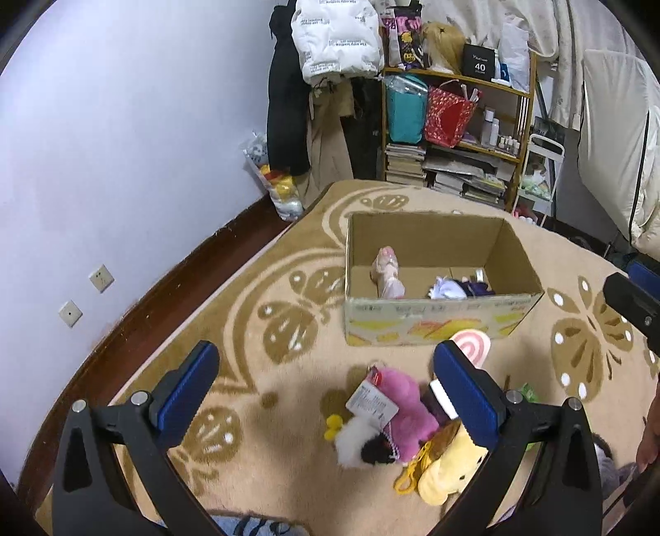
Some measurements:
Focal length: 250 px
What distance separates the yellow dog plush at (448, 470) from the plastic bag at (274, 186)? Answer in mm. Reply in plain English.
As the crow flies, the yellow dog plush at (448, 470) to the plastic bag at (274, 186) is 1253mm.

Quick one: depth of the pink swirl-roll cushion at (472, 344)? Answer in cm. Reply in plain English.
The distance from the camera to the pink swirl-roll cushion at (472, 344) is 25.4cm.

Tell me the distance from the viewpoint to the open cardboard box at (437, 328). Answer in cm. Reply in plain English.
The distance between the lens and the open cardboard box at (437, 328) is 27.7cm.

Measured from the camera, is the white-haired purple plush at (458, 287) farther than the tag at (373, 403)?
yes

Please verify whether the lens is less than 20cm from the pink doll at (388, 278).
no

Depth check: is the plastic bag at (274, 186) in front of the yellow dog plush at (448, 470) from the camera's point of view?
no

